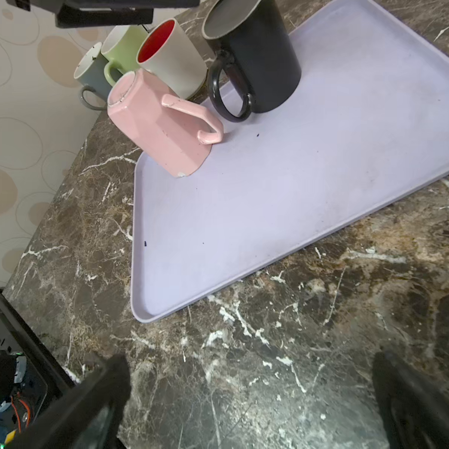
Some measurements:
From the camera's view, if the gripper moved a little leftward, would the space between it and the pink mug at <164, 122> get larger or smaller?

smaller

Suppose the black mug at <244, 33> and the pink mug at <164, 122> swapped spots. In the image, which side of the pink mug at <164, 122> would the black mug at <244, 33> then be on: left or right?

left

